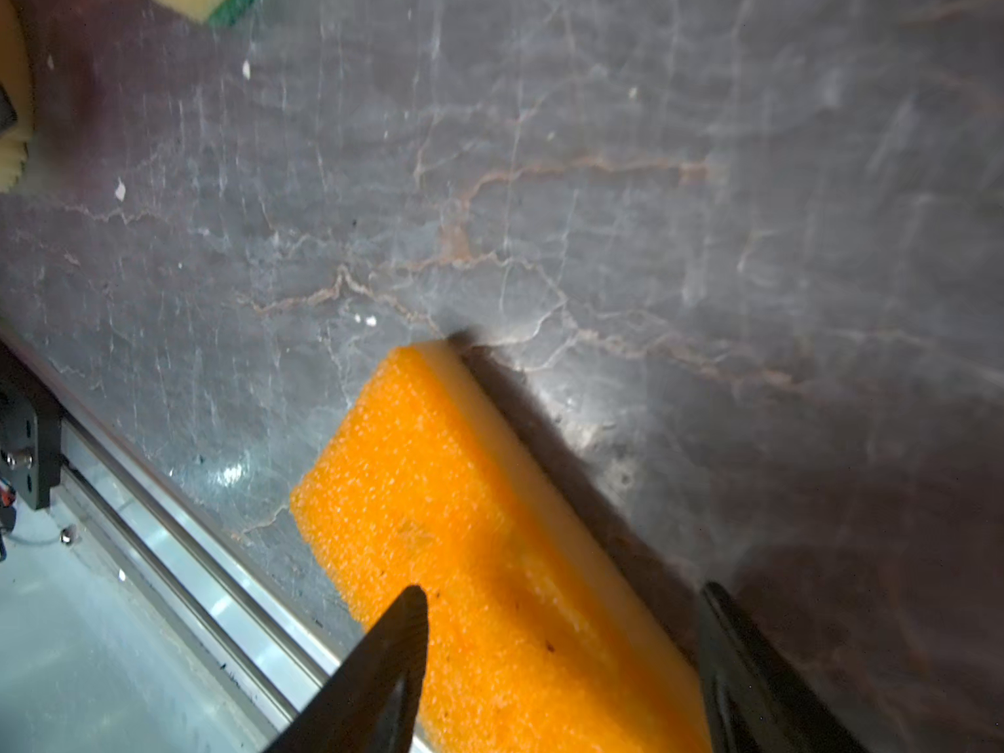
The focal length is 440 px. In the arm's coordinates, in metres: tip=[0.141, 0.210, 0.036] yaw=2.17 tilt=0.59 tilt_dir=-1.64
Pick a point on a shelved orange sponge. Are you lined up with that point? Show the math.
Shelved orange sponge: pixel (560, 679)
Spot straight below the gripper: (560, 599)
Gap right in the picture ≈ 0.001 m
Gap up in the picture ≈ -0.019 m
Picture right, in the arm's axes = (cos(yaw), sin(yaw)) = (cos(2.17), sin(2.17)) = (-0.564, 0.826)
Picture up, in the arm's axes = (-sin(yaw), cos(yaw)) = (-0.826, -0.564)
Move = gap right × picture right + gap up × picture up = 0.001 × (-0.564, 0.826) + (-0.019) × (-0.826, -0.564) = (0.015, 0.012) m
New position = tip + move = (0.141, 0.210) + (0.015, 0.012) = (0.156, 0.222) m
Length of the move = √(0.015² + 0.012²) = 0.019 m
Lined up (within 0.02 m)? 0.019 < 0.02, so yes
